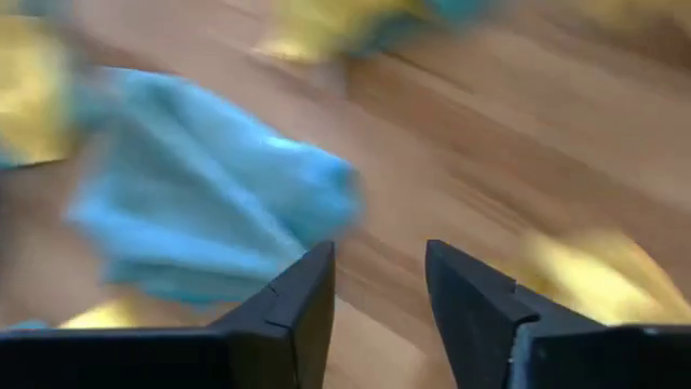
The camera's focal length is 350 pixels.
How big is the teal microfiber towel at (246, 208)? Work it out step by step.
True span ≈ 18.7 cm
Endpoints: (95, 166), (337, 234)
Span in pixels = √((337 − 95)² + (234 − 166)²) = 251 px
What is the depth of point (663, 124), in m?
0.22
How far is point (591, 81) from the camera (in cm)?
22.7
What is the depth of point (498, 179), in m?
0.24
